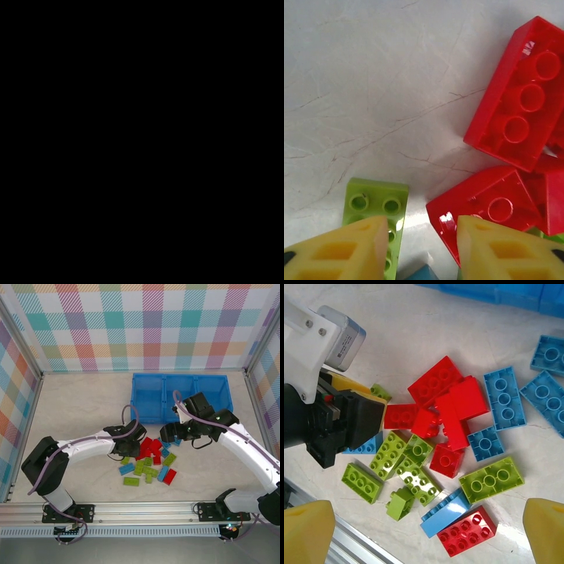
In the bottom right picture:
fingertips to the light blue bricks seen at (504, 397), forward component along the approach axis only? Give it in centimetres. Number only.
16.4
